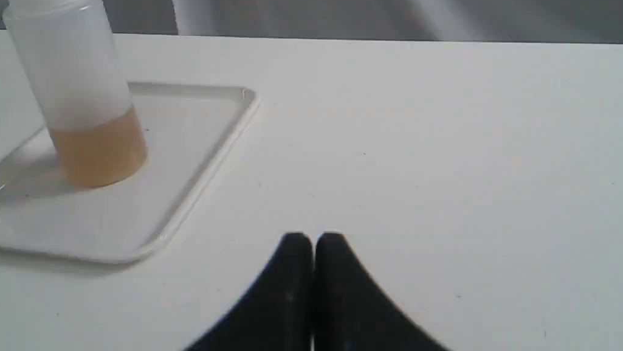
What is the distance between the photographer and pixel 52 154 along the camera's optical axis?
1.606 feet

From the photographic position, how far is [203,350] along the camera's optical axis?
0.245 feet

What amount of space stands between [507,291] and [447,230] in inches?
2.46

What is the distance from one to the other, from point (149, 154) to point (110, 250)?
0.410 ft

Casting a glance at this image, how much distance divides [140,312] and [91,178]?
0.492ft

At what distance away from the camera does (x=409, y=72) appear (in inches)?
23.78

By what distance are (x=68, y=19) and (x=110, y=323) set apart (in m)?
0.203

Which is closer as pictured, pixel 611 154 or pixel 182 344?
pixel 182 344

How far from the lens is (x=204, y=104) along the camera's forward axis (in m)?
0.564

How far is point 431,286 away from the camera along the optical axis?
1.135 ft

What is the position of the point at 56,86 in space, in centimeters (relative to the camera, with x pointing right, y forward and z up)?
(-18.1, 38.7, 6.3)

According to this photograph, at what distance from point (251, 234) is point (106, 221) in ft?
0.369

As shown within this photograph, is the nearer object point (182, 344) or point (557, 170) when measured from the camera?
point (182, 344)

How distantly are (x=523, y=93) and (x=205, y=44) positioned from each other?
1.289 ft

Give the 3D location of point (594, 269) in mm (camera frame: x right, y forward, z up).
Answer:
(182, 356, -60)

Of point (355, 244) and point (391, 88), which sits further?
point (391, 88)

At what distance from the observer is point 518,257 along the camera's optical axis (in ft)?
1.197

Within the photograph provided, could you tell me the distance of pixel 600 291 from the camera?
0.339 metres

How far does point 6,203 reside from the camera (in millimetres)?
431

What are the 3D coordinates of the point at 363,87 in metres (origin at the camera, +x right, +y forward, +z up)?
(0.055, 0.579, 0.094)

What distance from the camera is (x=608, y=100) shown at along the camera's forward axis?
0.530 m
